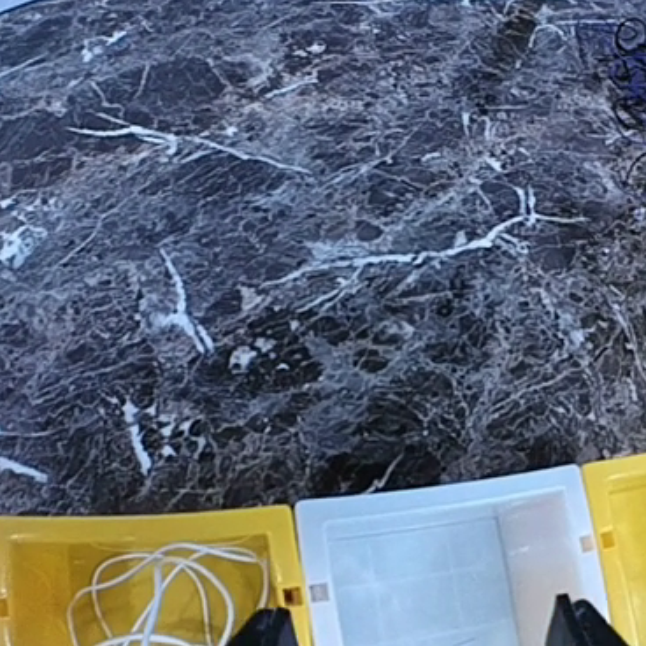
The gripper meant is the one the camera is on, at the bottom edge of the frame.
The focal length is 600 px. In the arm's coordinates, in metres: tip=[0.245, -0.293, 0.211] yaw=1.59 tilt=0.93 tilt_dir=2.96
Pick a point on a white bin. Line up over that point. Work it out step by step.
White bin: at (443, 508)
Spot straight below the gripper: (334, 618)
Offset right in the picture ≈ 0.041 m
Offset up in the picture ≈ 0.043 m
Picture right, in the arm's axes = (cos(yaw), sin(yaw)) = (cos(1.59), sin(1.59)) = (-0.019, 1.000)
Picture up, in the arm's axes = (-sin(yaw), cos(yaw)) = (-1.000, -0.019)
Move = offset right · picture right + offset up · picture up = 0.041 · (-0.019, 1.000) + 0.043 · (-1.000, -0.019) = (-0.044, 0.040) m
Goal = tip + move = (0.245, -0.293) + (-0.044, 0.040) = (0.201, -0.253) m
Distance to move = √((-0.044)² + 0.040²) = 0.059 m
Already lined up (within 0.02 m)? 0.059 ≥ 0.02, so no
